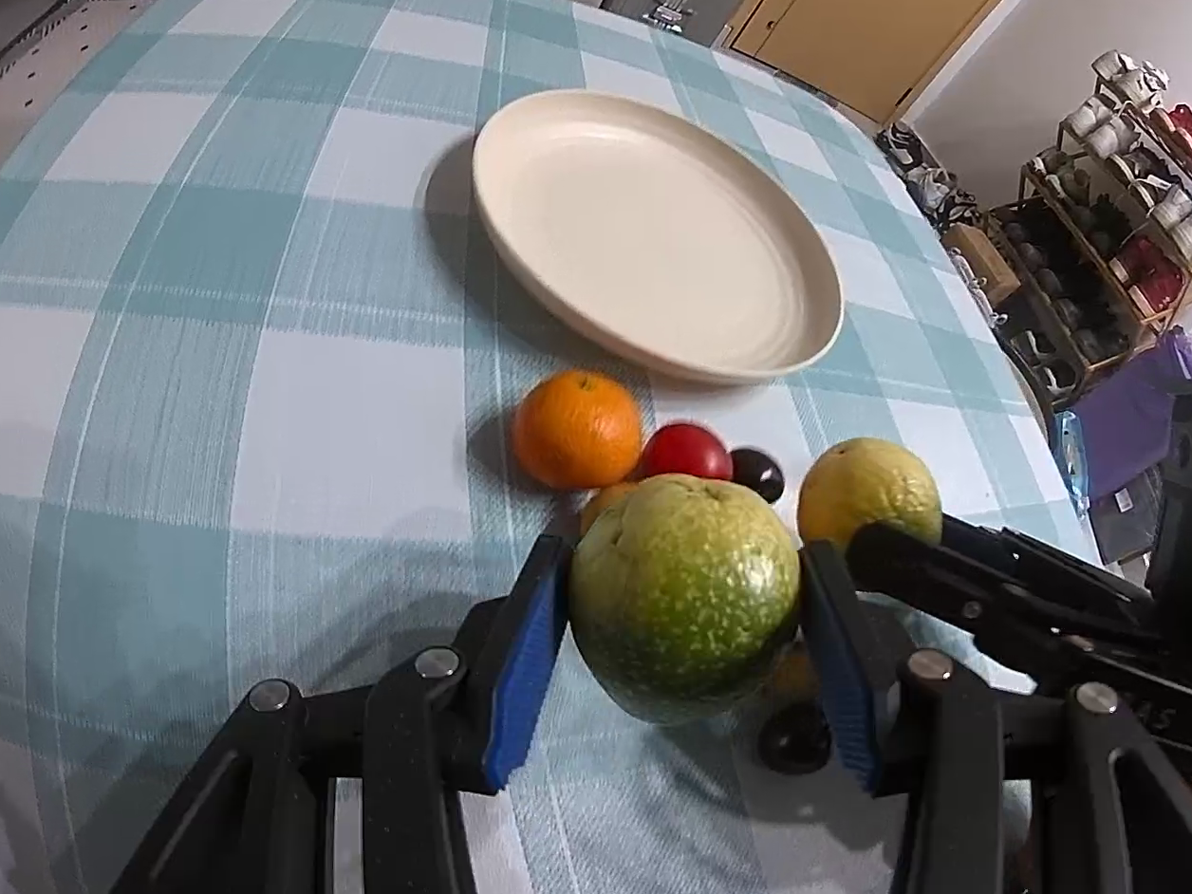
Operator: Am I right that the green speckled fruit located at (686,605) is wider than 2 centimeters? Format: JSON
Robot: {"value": true}
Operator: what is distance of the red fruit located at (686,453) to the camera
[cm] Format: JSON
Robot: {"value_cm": 18}
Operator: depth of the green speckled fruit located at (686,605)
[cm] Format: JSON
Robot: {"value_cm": 9}
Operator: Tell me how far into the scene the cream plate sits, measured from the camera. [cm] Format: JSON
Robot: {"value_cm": 27}
